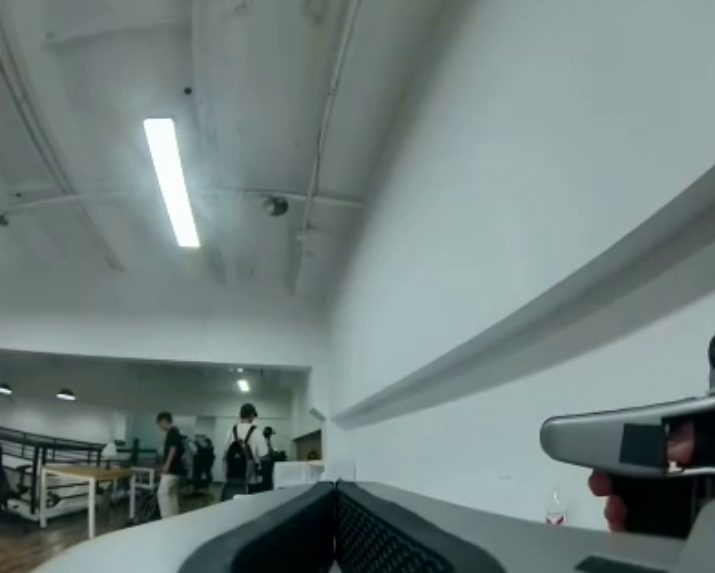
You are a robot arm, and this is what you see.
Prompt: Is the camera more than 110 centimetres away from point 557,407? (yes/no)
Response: No

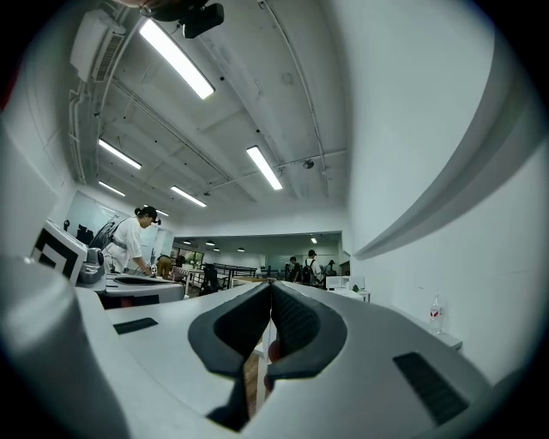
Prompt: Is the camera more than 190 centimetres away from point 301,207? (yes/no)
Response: Yes

